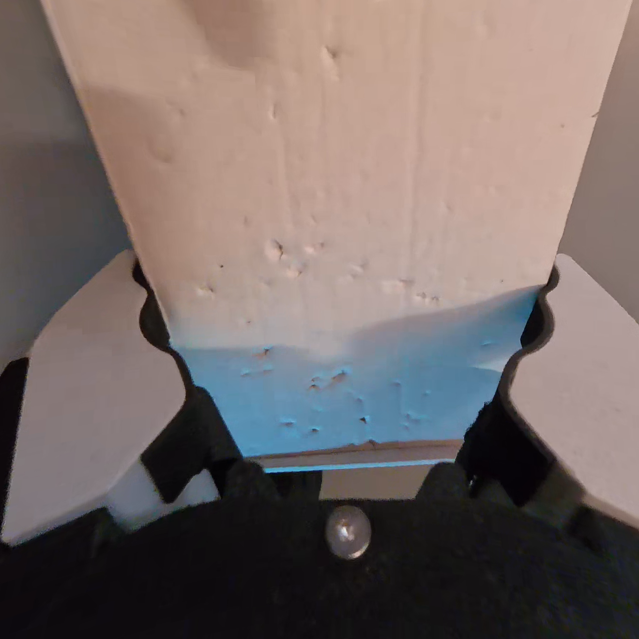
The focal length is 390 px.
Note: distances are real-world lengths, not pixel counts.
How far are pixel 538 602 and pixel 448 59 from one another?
0.083 m

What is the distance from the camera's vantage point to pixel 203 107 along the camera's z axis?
0.242 ft

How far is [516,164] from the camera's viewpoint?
7.8cm

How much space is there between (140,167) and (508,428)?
0.294ft

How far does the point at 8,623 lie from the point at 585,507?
75mm

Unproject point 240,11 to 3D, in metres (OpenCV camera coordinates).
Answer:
(-0.014, -0.054, 0.062)

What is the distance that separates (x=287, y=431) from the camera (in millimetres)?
141

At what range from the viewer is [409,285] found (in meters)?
0.100

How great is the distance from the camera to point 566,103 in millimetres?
70

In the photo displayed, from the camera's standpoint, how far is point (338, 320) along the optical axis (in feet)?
0.355

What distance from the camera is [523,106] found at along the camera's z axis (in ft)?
0.231

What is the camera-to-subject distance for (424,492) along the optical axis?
0.202 ft

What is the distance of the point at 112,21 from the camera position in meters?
0.065

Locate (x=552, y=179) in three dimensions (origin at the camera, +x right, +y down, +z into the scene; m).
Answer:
(0.053, -0.032, 0.080)

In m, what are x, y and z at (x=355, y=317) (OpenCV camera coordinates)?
(0.011, -0.001, 0.107)
